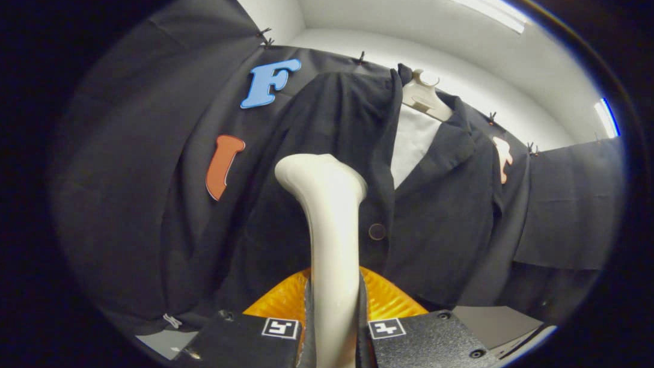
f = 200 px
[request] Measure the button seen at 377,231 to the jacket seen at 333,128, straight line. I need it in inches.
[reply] About 6.5 in
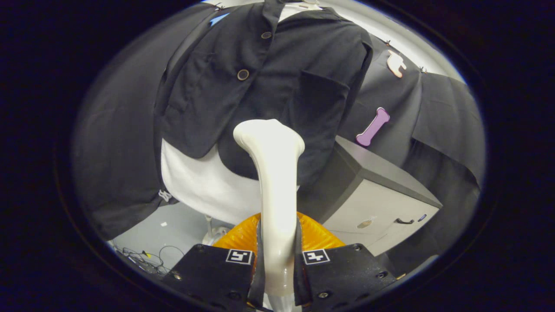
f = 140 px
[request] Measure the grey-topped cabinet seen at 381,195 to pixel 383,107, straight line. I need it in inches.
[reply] About 29.6 in
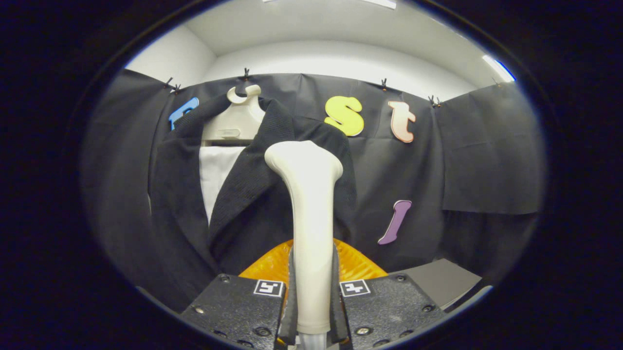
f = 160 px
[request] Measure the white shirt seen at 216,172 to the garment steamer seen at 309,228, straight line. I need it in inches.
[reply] About 7.2 in
